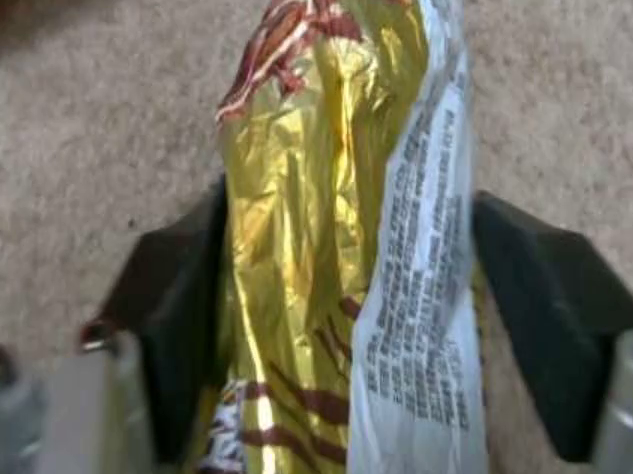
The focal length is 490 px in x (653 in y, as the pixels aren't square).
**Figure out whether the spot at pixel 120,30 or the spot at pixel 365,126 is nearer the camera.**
The spot at pixel 365,126

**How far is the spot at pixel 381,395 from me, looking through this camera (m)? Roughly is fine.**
0.10 metres

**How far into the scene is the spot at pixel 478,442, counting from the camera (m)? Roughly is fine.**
0.11 metres

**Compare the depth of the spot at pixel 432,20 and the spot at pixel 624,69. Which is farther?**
The spot at pixel 624,69

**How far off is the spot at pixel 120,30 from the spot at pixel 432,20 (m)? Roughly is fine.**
0.09 metres

